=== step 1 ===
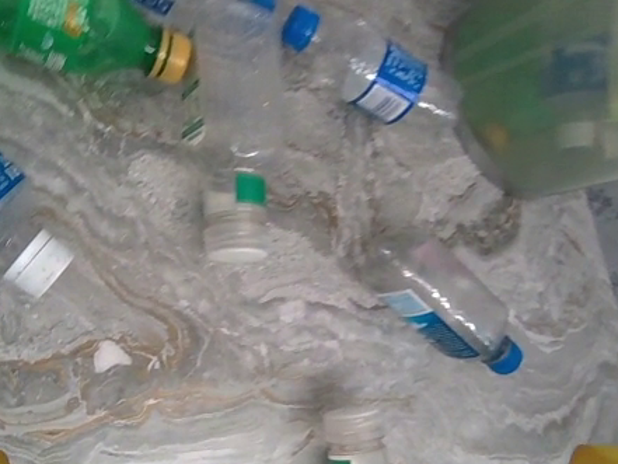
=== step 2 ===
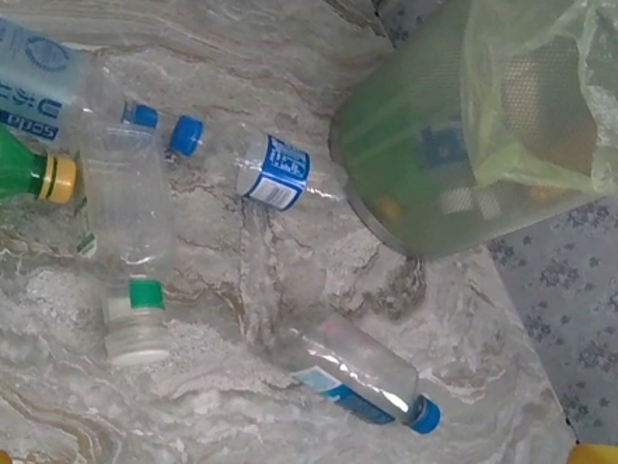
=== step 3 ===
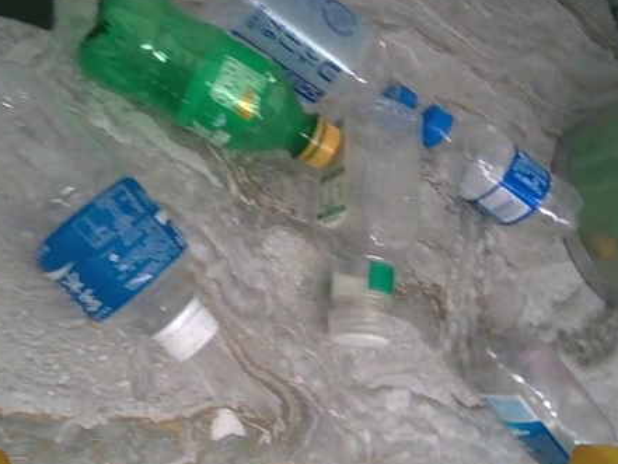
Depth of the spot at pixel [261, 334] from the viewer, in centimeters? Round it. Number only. 34
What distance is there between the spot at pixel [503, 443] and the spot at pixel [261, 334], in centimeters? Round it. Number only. 23
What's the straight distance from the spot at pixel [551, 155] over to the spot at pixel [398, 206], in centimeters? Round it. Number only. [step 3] 30
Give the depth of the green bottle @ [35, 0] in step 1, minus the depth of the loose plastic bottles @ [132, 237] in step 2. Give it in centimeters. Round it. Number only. -7
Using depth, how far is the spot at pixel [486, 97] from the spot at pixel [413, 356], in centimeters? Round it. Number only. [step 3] 27
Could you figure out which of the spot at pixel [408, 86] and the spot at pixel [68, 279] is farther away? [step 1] spot at pixel [408, 86]
